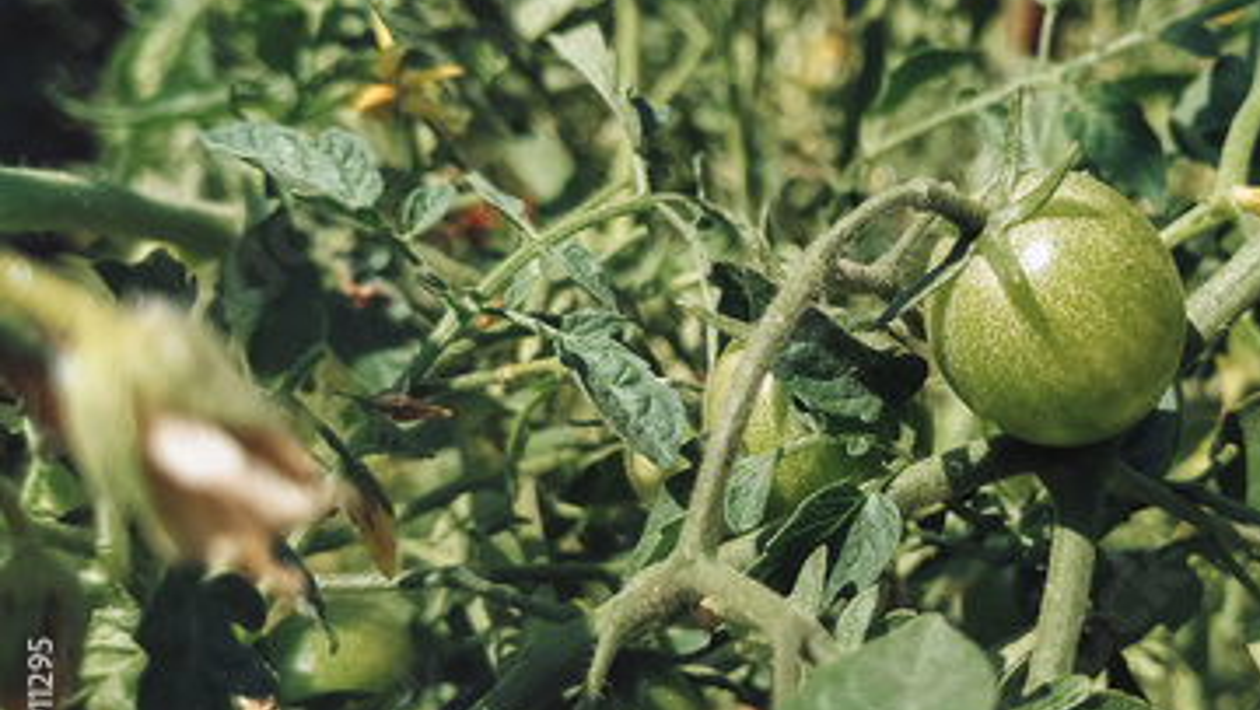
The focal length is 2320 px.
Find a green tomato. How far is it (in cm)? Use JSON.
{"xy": [1065, 320], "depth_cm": 34.2}
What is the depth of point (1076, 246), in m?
0.35
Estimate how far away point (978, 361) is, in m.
0.35
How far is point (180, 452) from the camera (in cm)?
26.8
